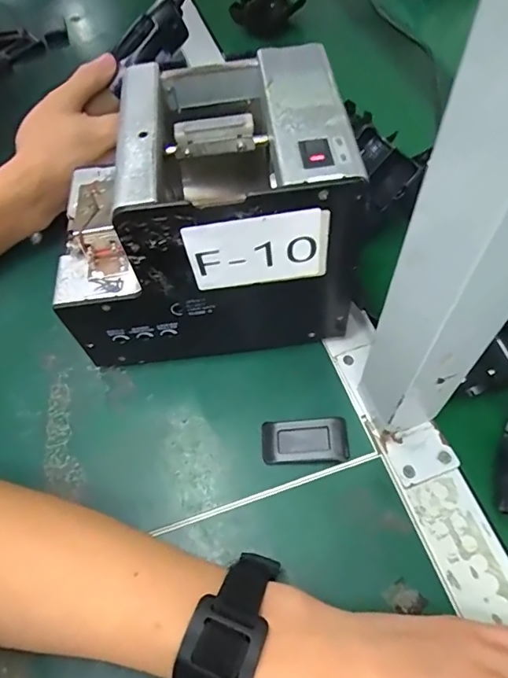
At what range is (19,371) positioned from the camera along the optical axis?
0.347m

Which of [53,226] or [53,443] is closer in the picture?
[53,443]

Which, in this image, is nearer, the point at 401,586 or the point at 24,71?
the point at 401,586

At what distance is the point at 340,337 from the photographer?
34.4cm

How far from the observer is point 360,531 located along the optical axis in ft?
0.917

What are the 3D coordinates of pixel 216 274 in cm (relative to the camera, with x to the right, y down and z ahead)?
(-2.1, -3.7, 26.3)

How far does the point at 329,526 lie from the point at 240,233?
0.595 ft

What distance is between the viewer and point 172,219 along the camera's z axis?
0.226 m

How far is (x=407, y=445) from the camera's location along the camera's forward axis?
0.301m

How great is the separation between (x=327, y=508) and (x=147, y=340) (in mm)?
158

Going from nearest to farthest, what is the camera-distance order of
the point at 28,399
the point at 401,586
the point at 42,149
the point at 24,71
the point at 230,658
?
the point at 230,658 < the point at 401,586 < the point at 28,399 < the point at 42,149 < the point at 24,71

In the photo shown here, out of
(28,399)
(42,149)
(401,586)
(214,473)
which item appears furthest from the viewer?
(42,149)

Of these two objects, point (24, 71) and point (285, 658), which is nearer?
point (285, 658)

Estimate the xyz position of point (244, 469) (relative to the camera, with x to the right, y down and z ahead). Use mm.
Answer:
(-6, 83, 298)

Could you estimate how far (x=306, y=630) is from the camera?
0.221m

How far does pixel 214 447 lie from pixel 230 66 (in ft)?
0.783

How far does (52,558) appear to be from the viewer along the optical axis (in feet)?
0.751

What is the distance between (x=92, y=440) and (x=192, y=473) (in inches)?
2.89

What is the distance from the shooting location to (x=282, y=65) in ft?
0.897

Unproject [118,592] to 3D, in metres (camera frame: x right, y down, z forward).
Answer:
(-0.065, 0.121, 0.224)

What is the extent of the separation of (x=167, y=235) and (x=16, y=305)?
0.212 m

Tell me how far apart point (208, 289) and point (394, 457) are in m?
0.158

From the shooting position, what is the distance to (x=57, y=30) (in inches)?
23.44
